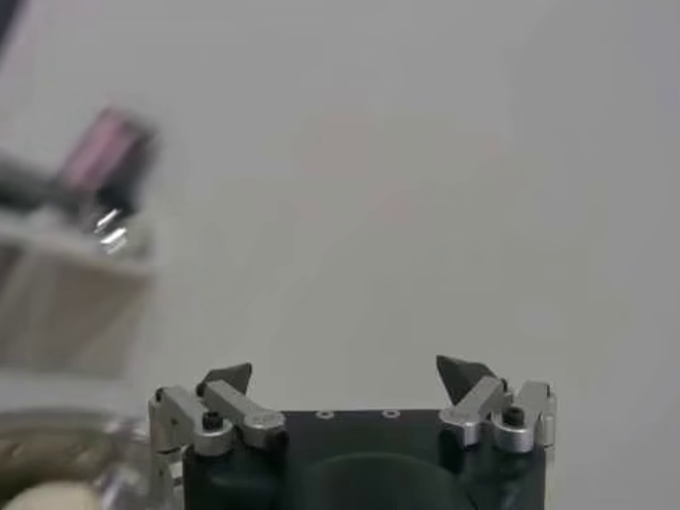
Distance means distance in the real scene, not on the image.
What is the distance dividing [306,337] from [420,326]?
0.556 feet

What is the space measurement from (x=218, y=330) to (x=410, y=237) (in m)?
0.353

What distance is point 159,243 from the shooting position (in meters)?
0.900

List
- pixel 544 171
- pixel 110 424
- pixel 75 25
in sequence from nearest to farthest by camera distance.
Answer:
1. pixel 110 424
2. pixel 544 171
3. pixel 75 25

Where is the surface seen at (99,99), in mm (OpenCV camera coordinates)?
(-658, -425, 1233)

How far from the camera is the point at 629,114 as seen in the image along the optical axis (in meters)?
0.520

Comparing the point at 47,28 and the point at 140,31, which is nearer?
the point at 140,31

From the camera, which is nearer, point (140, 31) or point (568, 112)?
point (568, 112)

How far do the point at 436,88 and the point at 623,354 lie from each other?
432 mm

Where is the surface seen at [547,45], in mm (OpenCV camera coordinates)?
(271, -274, 607)

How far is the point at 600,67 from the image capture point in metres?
0.558

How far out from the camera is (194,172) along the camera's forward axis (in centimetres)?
91.5

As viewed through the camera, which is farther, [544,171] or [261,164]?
[261,164]

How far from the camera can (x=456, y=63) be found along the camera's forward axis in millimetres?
671

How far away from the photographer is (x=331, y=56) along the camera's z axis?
2.712 ft

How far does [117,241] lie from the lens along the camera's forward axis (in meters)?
0.969

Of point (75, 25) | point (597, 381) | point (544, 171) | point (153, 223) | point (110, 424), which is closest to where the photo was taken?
point (110, 424)

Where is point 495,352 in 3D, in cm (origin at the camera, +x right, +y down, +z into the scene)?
(16.7, 10.5, 49.8)

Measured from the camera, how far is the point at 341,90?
76.8 cm

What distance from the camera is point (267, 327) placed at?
684 millimetres

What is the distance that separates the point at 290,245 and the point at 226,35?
0.605 m

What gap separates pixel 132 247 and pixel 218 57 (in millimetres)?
458

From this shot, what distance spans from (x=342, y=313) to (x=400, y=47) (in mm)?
445
